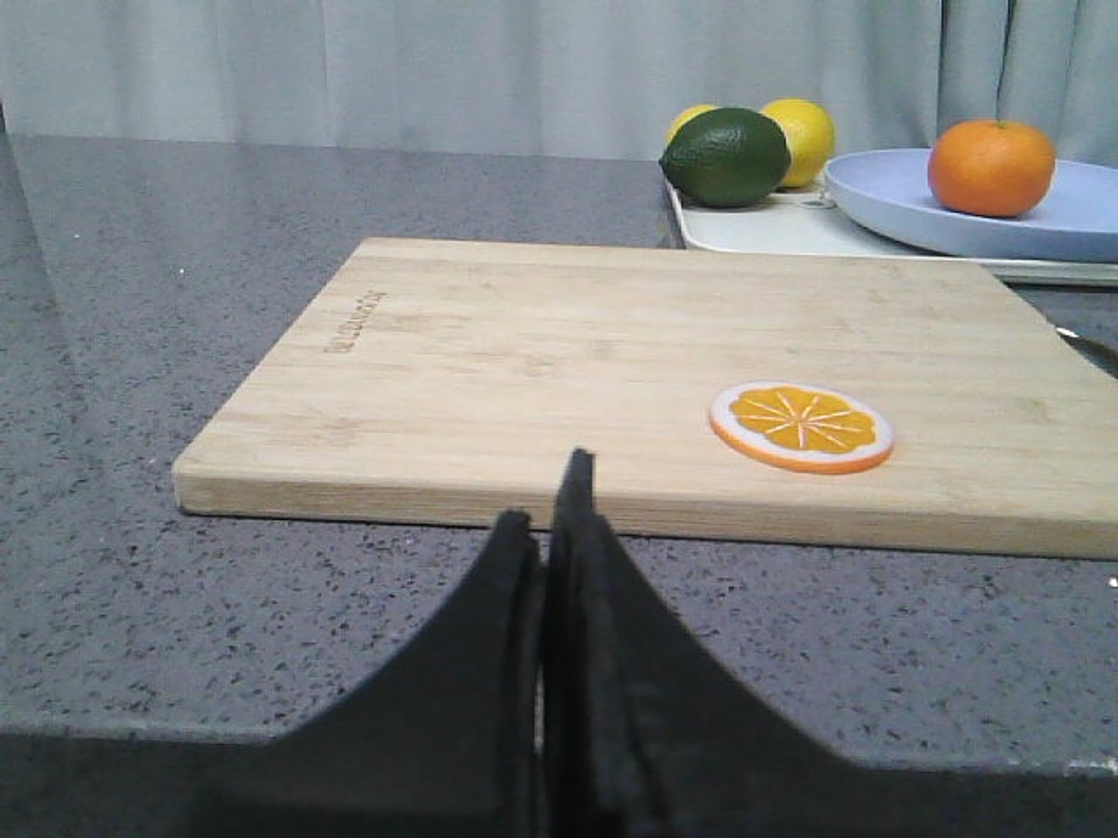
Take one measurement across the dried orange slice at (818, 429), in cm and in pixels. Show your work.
Real size ≈ 5.8 cm
Edge pixels: (709, 416), (893, 438)
Size in pixels = √((893 - 709)² + (438 - 416)²) = 185 px
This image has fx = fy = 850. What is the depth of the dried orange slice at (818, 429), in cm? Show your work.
Distance = focal length × real size / size in pixels = 850 × 5.8 / 185 = 26.6 cm
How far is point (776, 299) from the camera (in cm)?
39.8
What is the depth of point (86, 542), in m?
0.247
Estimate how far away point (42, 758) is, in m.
0.190
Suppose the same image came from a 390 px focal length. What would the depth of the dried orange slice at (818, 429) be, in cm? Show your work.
Distance = focal length × real size / size in pixels = 390 × 5.8 / 185 = 12.2 cm
